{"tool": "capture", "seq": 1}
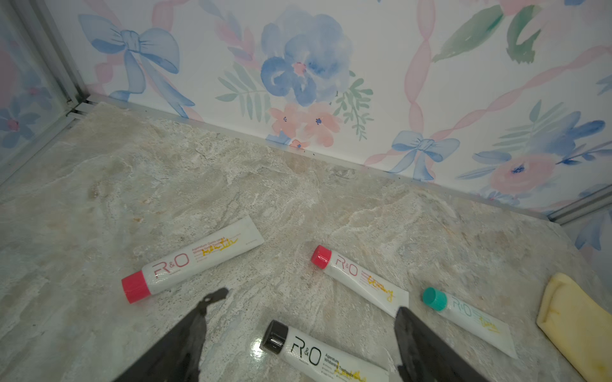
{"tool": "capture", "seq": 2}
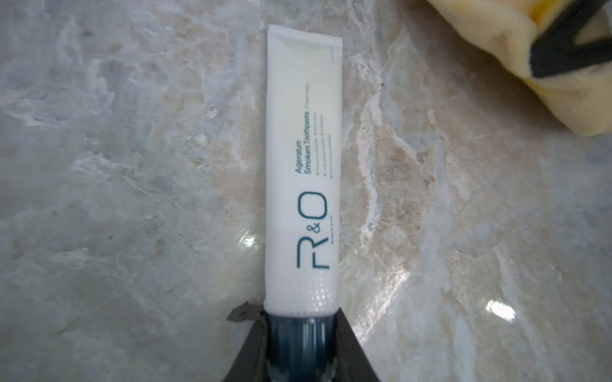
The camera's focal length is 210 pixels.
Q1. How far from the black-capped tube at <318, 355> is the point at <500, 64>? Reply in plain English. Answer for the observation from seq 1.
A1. A string stretched from the point at <500, 64> to the black-capped tube at <318, 355> would measure 48.3 centimetres.

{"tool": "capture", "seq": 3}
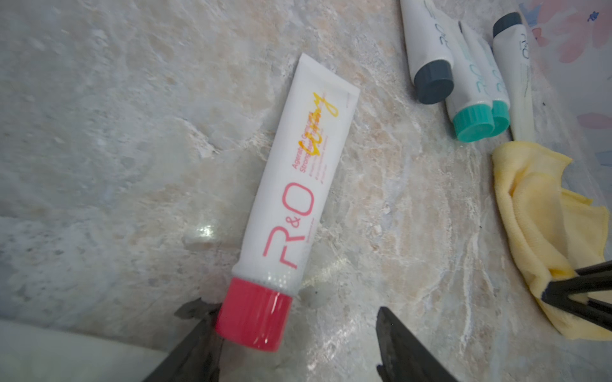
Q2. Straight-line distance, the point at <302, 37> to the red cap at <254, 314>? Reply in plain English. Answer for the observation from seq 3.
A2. The straight-line distance between the point at <302, 37> and the red cap at <254, 314> is 16.8 centimetres.

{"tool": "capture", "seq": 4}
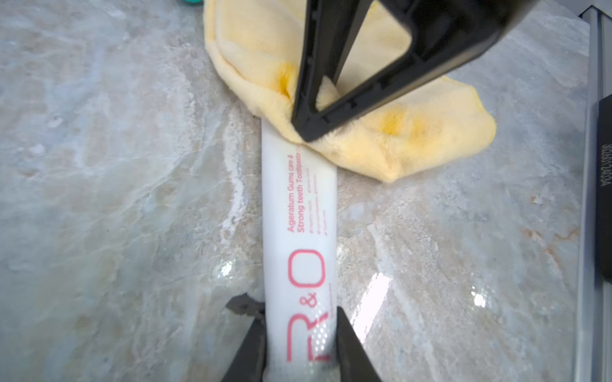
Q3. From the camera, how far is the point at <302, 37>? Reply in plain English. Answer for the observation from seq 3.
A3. As far as I can tell, the point at <302, 37> is 15.6 centimetres from the camera.

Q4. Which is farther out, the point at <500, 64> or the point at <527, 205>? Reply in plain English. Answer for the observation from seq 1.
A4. Of the pair the point at <500, 64> and the point at <527, 205>, the one farther out is the point at <527, 205>.

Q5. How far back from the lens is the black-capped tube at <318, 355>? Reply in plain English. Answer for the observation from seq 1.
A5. Seen from the camera, the black-capped tube at <318, 355> lies at a depth of 23.3 centimetres.

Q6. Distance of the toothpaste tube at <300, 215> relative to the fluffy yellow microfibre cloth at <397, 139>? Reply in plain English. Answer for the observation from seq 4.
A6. The distance of the fluffy yellow microfibre cloth at <397, 139> from the toothpaste tube at <300, 215> is about 7.3 centimetres.

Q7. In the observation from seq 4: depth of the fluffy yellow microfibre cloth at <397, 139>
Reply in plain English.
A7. The camera is separated from the fluffy yellow microfibre cloth at <397, 139> by 12.3 centimetres.

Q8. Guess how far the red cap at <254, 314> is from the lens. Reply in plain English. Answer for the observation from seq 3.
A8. Looking through the camera, the red cap at <254, 314> is about 8.2 centimetres away.

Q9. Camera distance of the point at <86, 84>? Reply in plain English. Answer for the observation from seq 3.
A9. The camera sees the point at <86, 84> at a depth of 9.7 centimetres.

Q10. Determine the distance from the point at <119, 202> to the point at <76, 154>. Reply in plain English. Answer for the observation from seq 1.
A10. The point at <76, 154> lies at a distance from the point at <119, 202> of about 10.4 centimetres.

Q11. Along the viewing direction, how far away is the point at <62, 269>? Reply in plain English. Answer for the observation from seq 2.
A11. The estimated depth of the point at <62, 269> from the camera is 9.2 centimetres.

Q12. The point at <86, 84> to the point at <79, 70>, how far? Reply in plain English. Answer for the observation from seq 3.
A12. The straight-line distance between the point at <86, 84> and the point at <79, 70> is 0.7 centimetres.

